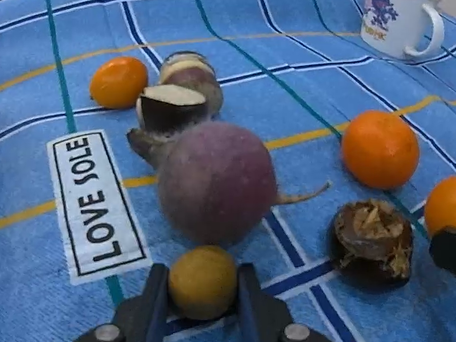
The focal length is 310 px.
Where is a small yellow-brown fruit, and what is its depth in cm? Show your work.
Location: (203, 282)
Endpoints: (203, 246), (203, 320)
Span in pixels = 320 - 246 = 74 px
True span ~ 2.7 cm
Depth = focal length * true span / span in pixels = 310 * 2.7 / 74 = 11.3 cm
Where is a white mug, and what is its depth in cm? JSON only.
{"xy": [399, 15], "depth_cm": 25.6}
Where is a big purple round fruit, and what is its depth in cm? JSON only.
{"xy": [217, 182], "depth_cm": 10.8}
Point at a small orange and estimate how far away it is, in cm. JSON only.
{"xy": [118, 81], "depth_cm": 19.0}
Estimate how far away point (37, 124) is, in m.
0.191
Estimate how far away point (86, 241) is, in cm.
13.6
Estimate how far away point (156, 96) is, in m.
0.149
